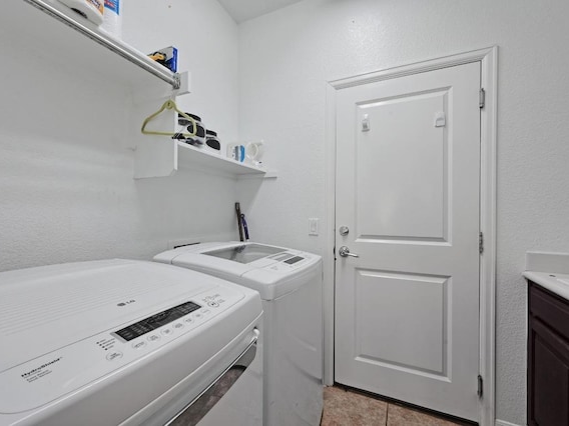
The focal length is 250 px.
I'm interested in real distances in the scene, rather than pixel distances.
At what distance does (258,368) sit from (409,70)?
184 centimetres

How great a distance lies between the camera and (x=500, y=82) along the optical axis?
4.72 ft

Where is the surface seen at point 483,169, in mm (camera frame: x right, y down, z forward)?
(1152, -252, 1466)

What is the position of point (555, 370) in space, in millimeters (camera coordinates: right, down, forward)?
(1191, 694, 1112)

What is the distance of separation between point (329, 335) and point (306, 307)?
0.75m

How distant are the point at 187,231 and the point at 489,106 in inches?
76.5

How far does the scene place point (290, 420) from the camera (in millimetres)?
1046

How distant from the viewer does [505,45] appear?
4.69 ft

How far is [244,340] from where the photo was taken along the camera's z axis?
0.72 m

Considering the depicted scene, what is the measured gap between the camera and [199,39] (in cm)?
174

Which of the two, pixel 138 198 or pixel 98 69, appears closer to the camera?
pixel 98 69

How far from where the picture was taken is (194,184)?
1670mm

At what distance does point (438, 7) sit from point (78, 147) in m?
2.13

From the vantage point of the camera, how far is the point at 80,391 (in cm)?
35

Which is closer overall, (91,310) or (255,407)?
(91,310)

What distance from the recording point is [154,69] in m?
1.05

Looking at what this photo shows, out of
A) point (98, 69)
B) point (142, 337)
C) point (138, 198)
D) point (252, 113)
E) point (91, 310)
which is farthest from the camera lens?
point (252, 113)

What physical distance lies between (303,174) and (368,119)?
0.58 metres

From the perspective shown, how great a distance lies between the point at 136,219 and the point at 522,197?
6.80ft

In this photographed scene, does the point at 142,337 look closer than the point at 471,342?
Yes

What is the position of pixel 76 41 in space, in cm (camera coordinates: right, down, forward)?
(-74, -61, 90)

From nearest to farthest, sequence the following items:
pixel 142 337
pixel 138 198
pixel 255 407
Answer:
pixel 142 337 → pixel 255 407 → pixel 138 198

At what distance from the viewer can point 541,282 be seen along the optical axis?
1.20 m
